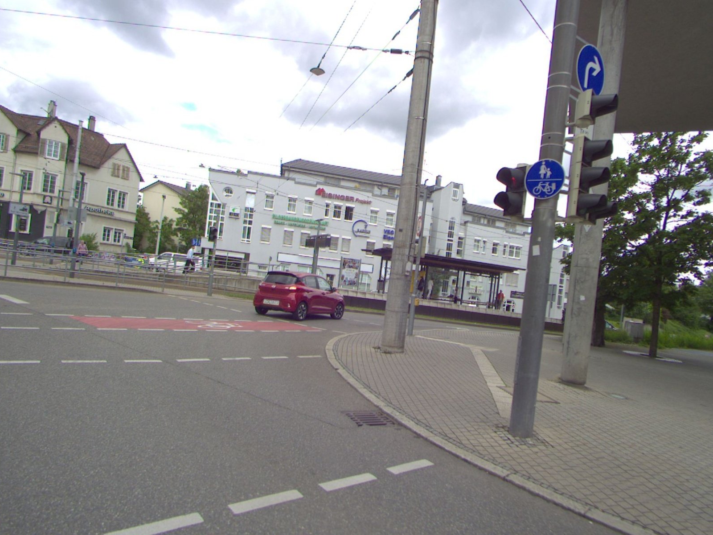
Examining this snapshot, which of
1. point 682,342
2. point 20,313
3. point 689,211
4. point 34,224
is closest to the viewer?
point 20,313

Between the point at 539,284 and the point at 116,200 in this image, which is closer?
the point at 116,200

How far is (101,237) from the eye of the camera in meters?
46.8

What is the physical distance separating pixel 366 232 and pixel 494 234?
56.2ft

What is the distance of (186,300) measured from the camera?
15.5 metres

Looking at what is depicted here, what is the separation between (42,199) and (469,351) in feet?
149

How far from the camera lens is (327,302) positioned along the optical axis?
1508 cm

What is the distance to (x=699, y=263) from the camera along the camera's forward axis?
1851 cm

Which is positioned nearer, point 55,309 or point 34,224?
point 55,309

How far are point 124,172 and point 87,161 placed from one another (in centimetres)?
394

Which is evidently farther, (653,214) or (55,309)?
(653,214)

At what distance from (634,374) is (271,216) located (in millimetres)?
38084

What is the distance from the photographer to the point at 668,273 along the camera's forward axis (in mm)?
15743

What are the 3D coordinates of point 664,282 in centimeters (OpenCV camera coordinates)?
(1214, 56, 1706)

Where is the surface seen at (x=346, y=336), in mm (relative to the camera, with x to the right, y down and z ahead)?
(-245, 1680, 11018)

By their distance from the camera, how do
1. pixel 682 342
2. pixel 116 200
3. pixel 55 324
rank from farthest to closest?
1. pixel 116 200
2. pixel 682 342
3. pixel 55 324

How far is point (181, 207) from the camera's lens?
59134 millimetres

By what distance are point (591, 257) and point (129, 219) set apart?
51.4 meters

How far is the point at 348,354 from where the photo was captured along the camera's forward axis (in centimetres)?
858

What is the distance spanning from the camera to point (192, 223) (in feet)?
187

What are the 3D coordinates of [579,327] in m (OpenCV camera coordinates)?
(3.71, 0.96, 7.20)

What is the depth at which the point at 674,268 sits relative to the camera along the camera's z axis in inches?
704

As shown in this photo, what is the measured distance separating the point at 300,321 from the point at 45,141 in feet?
135
